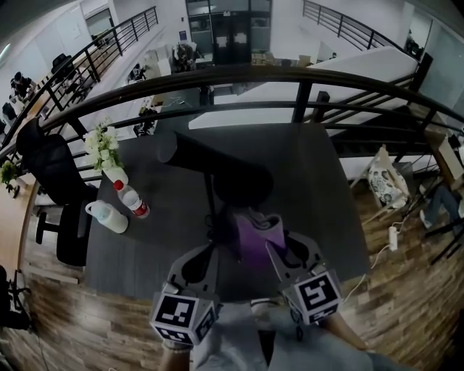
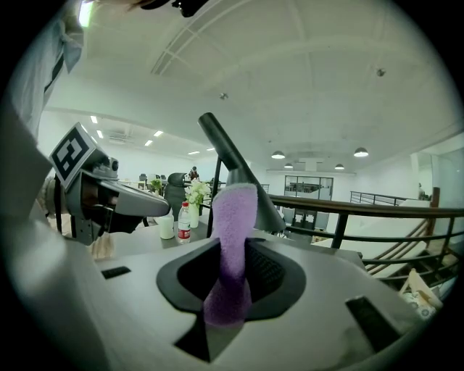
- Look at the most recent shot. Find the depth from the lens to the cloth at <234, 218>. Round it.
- 0.1 metres.
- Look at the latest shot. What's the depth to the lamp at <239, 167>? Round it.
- 0.2 metres.
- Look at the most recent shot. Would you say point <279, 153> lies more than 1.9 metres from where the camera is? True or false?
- True.
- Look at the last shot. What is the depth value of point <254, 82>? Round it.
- 2.1 metres.
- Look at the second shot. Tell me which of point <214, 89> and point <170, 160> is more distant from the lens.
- Point <170, 160>.
